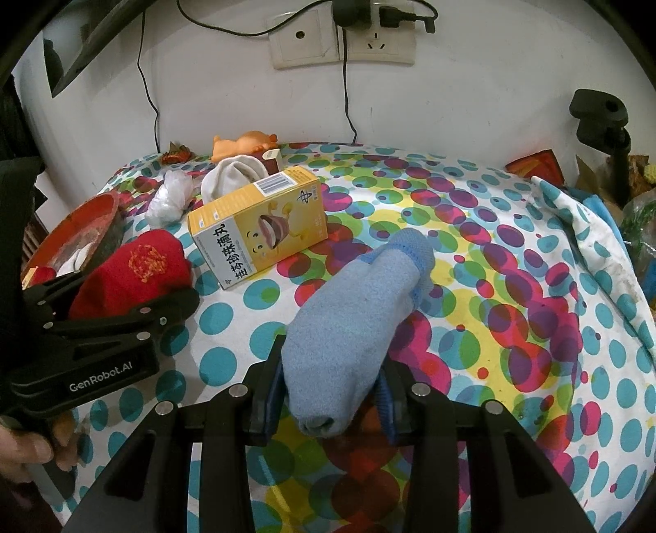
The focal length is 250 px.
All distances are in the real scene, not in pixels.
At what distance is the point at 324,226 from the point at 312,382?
0.121 meters

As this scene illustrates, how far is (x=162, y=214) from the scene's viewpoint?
0.678 feet

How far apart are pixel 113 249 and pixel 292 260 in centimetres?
21.3

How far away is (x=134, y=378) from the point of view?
0.083m

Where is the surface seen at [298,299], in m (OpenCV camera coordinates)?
(-0.018, 0.013, 0.153)

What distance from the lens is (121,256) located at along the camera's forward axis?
0.124 m

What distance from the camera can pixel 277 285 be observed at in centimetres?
16.2

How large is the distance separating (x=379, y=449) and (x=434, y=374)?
0.047 meters

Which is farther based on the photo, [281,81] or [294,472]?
[281,81]

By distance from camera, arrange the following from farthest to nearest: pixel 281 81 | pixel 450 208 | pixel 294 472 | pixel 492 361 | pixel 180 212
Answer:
pixel 281 81 → pixel 180 212 → pixel 450 208 → pixel 492 361 → pixel 294 472

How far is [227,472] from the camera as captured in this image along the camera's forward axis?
1.68 inches

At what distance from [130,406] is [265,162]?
0.794 feet

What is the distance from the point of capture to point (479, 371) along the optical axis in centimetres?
11.0

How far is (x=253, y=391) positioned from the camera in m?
0.076

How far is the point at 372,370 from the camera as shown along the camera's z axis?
82 millimetres

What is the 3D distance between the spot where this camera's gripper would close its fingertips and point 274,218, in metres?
0.083

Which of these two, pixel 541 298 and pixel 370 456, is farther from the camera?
pixel 541 298

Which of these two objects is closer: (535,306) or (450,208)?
(535,306)

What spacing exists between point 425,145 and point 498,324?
0.793 ft

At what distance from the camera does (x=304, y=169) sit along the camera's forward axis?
157 mm

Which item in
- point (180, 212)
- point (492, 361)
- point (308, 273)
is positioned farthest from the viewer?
point (180, 212)

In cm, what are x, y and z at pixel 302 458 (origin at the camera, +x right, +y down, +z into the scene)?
(-1.2, 8.3, 9.5)

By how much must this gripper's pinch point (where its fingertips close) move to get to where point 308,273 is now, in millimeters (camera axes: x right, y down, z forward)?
(-14, -40, 37)

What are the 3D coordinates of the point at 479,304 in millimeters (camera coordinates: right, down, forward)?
(94, 16, 136)

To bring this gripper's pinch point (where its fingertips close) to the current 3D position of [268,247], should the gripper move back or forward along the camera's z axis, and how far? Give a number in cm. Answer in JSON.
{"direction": "forward", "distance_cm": 3.2}

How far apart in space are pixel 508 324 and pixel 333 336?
11.6 centimetres

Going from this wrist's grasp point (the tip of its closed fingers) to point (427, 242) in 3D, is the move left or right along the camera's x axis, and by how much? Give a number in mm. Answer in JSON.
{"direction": "right", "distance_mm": 45}
